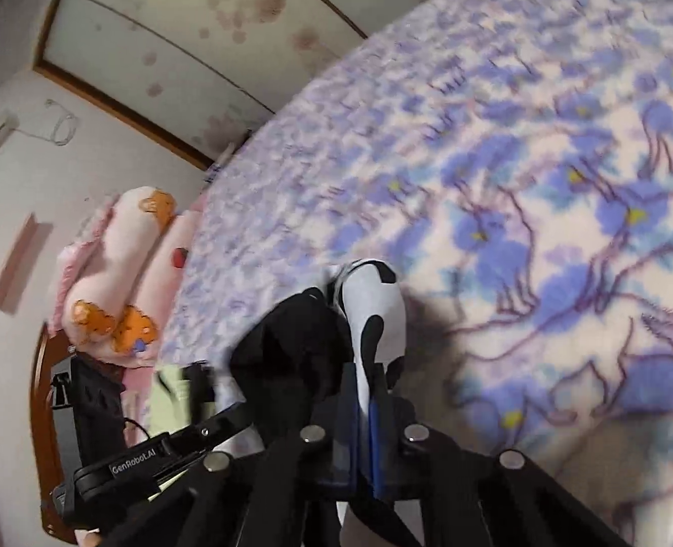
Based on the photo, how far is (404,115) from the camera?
14.98 inches

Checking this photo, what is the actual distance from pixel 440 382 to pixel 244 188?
782mm

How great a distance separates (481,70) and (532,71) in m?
0.081

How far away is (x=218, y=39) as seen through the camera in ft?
4.029

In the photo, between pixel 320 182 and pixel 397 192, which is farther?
pixel 320 182

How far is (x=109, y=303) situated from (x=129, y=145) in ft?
4.611

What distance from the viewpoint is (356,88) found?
57.4 centimetres

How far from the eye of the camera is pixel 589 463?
92 mm

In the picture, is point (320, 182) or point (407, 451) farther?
point (320, 182)

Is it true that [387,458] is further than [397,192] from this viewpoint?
No

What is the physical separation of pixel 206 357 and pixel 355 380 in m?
0.468

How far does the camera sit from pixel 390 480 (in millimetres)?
68

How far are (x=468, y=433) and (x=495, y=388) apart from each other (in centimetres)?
3.1

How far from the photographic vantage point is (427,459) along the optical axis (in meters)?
0.071

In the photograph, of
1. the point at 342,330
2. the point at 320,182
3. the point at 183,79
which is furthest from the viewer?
the point at 183,79

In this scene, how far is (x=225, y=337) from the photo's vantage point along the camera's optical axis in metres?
0.479

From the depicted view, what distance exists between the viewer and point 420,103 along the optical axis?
14.40 inches

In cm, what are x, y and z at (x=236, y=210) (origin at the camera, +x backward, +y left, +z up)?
(-78.5, 26.6, 16.8)

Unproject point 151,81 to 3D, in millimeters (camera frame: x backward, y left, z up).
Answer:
(-1408, 1175, 1204)

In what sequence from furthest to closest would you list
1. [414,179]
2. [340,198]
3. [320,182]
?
[320,182], [340,198], [414,179]

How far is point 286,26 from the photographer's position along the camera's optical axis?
118.4 centimetres

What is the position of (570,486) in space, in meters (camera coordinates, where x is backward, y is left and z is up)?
(-0.093, -0.114, -0.106)

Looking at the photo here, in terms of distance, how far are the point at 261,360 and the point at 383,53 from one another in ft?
2.336
